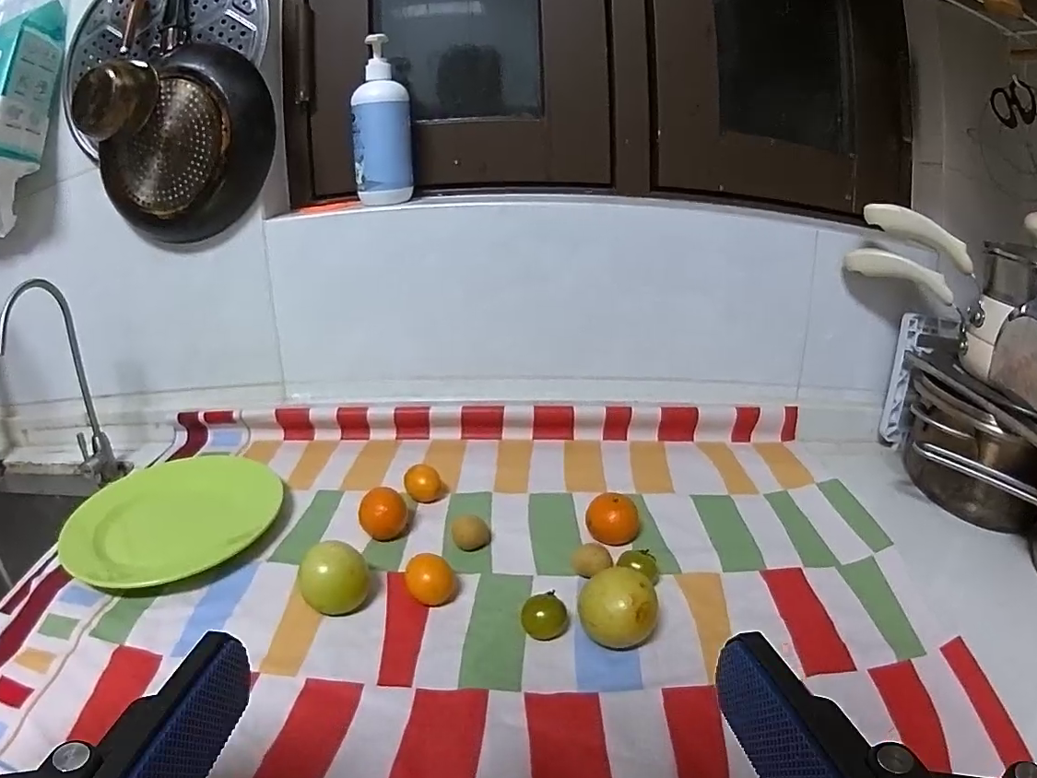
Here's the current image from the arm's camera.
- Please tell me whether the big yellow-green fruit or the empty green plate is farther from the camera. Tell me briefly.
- The empty green plate, I'd say.
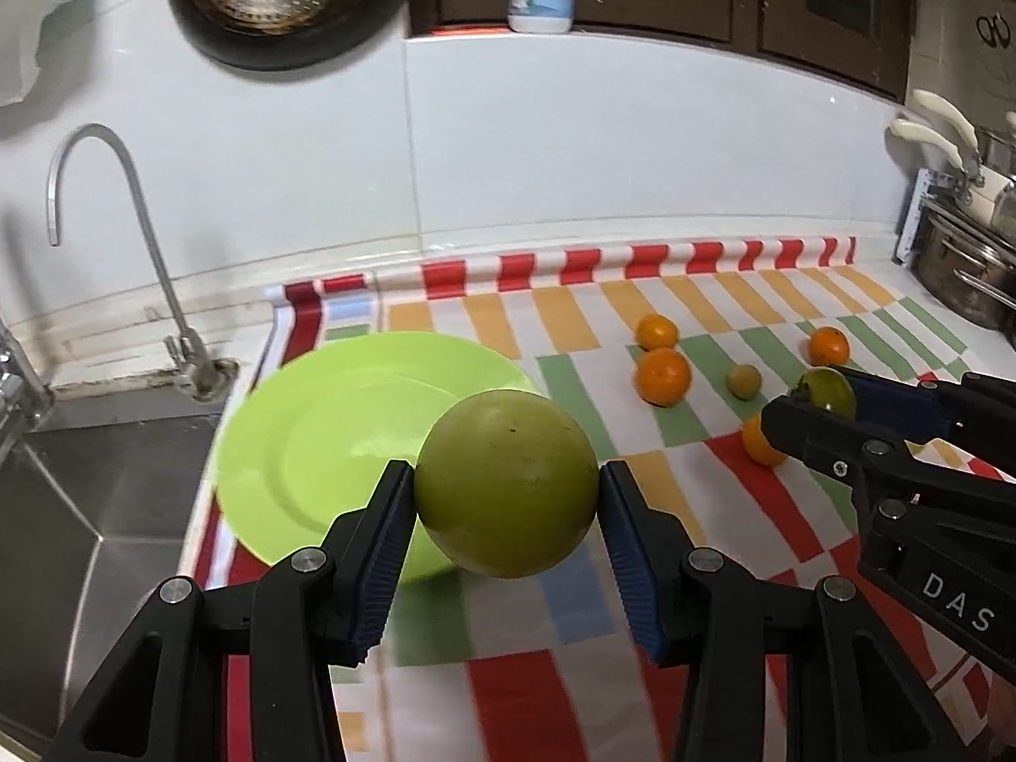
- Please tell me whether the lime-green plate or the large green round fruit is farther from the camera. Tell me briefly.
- The lime-green plate, I'd say.
